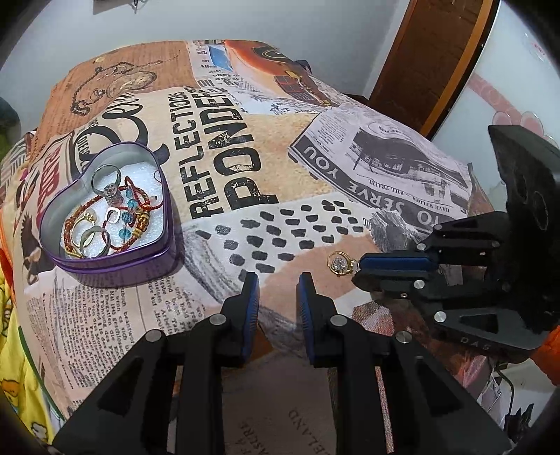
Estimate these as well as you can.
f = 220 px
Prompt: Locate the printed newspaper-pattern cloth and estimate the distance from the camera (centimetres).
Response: x=315, y=175, 20.3 cm

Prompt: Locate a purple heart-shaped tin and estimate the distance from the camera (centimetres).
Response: x=164, y=245, 9.8 cm

